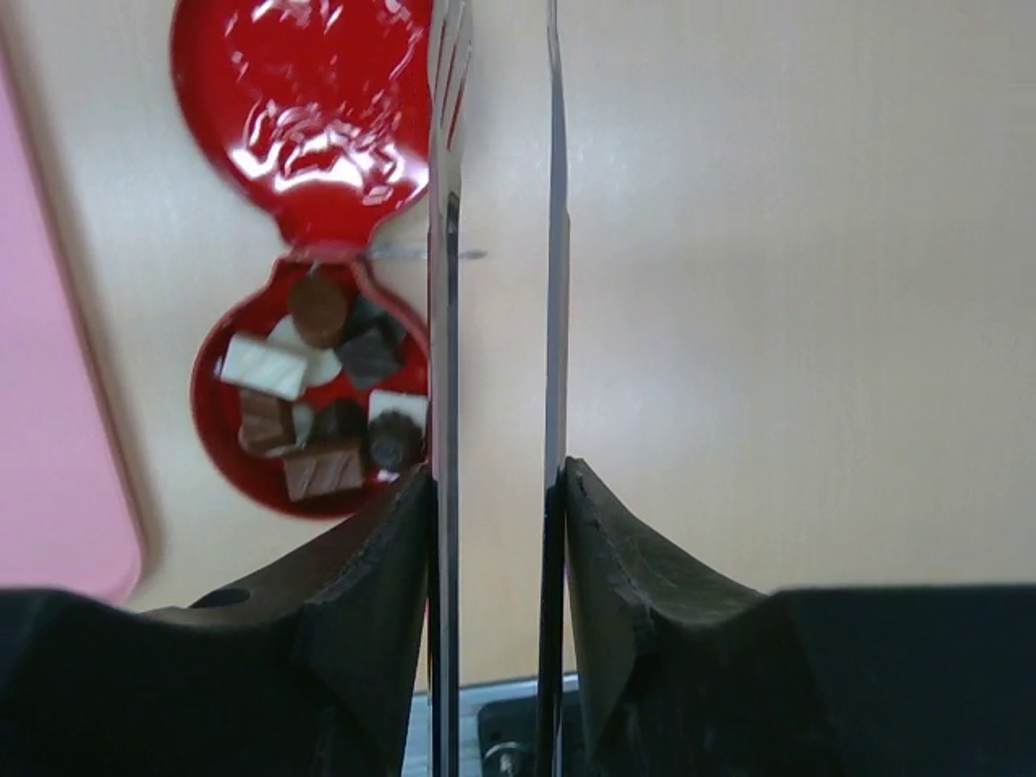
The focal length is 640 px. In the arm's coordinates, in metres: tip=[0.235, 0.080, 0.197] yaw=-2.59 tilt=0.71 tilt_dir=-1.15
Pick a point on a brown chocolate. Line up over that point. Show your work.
Brown chocolate: pixel (318, 306)
Going straight down, the gripper lands at: (472, 372)
Gap right in the image: about -0.066 m
Gap up in the image: about 0.035 m
Image right, in the arm's axes = (cos(yaw), sin(yaw)) = (cos(-2.59), sin(-2.59)) = (-0.852, -0.524)
Image up, in the arm's axes = (-sin(yaw), cos(yaw)) = (0.524, -0.852)
Move = gap right * image right + gap up * image up = -0.066 * (-0.852, -0.524) + 0.035 * (0.524, -0.852) = (0.075, 0.005) m
Target = tip + move = (0.235, 0.080) + (0.075, 0.005) = (0.310, 0.085) m
Length of the move = sqrt(0.075^2 + 0.005^2) = 0.075 m
Already lined up (within 0.02 m)? 0.075 >= 0.02, so no
